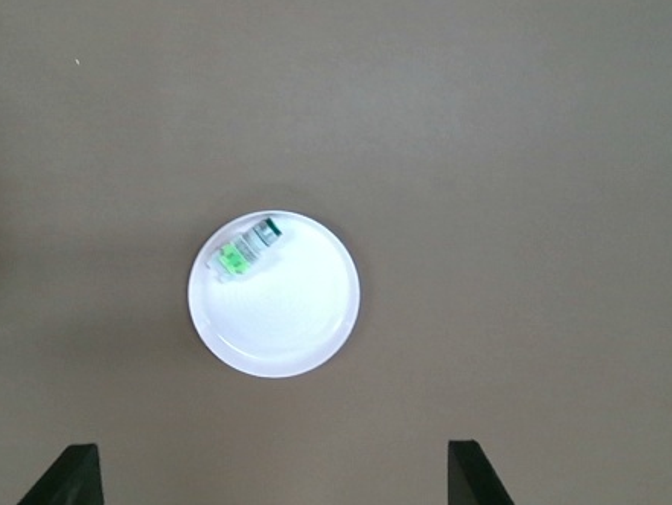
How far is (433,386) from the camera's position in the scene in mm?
688

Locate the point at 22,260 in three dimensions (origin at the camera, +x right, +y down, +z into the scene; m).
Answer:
(-0.342, 0.008, 0.627)

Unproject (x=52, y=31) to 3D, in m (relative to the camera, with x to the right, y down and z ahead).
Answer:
(-0.295, -0.230, 0.593)

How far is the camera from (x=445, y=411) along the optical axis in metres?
0.694

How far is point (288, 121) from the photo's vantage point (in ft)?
2.060

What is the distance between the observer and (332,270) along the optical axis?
654 millimetres

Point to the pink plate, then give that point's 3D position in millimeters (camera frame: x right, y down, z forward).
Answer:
(296,319), at (-45, 75, 660)

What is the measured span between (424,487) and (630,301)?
323mm

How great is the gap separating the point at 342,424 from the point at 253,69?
409 millimetres

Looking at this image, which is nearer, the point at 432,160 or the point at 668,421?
the point at 432,160

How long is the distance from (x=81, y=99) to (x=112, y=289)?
0.205 metres

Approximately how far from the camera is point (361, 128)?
63.6cm

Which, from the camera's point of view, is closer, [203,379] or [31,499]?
[31,499]

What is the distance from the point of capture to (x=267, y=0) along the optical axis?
0.607 m

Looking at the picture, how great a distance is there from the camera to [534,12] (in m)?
0.632

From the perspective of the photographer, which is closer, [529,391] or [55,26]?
[55,26]

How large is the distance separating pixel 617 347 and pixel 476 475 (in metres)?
0.645

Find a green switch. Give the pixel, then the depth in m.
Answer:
[246, 250], 0.617 m

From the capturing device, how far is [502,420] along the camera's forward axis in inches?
27.63
